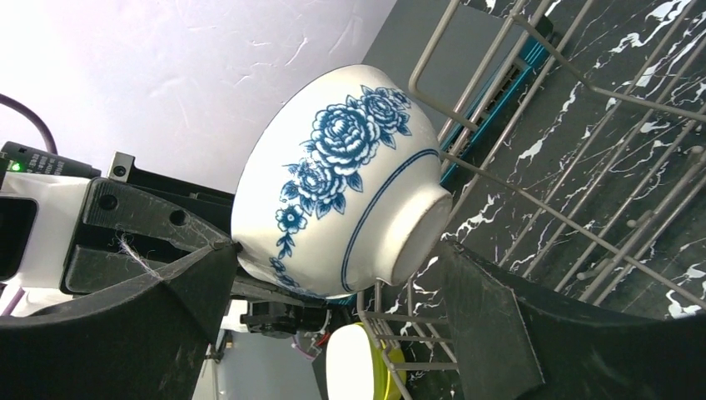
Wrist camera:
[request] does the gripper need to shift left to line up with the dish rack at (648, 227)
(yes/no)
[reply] no
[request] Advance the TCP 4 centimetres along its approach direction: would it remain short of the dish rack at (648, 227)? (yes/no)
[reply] yes
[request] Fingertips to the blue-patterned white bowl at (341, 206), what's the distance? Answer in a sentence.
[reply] The gap from the gripper tips to the blue-patterned white bowl at (341, 206) is around 1.0 inches.
